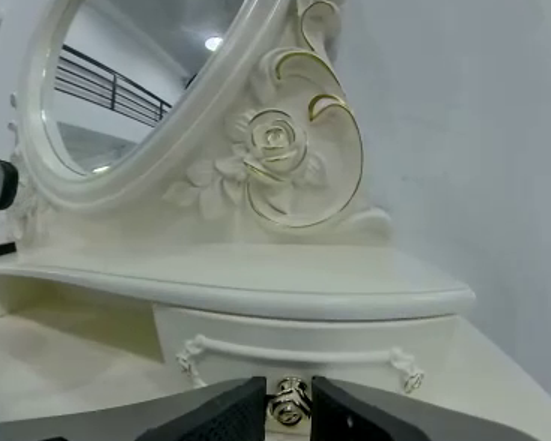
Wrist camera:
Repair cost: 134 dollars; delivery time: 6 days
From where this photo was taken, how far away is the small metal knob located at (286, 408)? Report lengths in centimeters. 8.2 centimeters.
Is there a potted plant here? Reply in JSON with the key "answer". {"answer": "no"}
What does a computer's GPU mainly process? Graphics and images
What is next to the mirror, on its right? A carved rose decoration
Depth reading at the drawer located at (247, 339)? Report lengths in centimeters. 9.9 centimeters.
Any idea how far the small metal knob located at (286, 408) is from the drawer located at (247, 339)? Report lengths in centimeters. 3.9 centimeters.
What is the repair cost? The repair cost is 134 dollars.
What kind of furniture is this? A white dressing table
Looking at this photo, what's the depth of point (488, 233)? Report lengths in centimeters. 19.6 centimeters.
